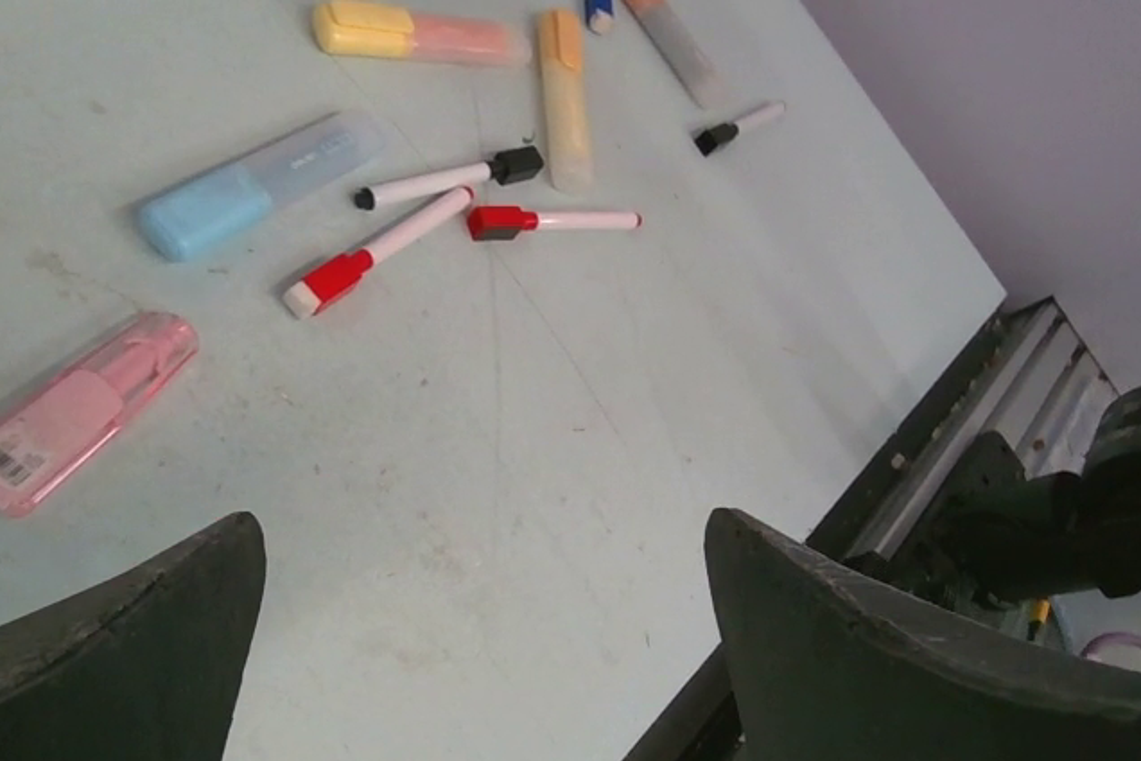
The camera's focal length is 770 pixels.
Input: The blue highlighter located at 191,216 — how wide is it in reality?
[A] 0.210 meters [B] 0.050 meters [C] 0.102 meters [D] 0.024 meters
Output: [D]
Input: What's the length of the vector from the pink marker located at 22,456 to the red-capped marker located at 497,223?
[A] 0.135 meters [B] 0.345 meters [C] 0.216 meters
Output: [C]
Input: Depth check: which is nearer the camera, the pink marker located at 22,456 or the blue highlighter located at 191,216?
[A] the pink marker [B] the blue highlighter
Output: [A]
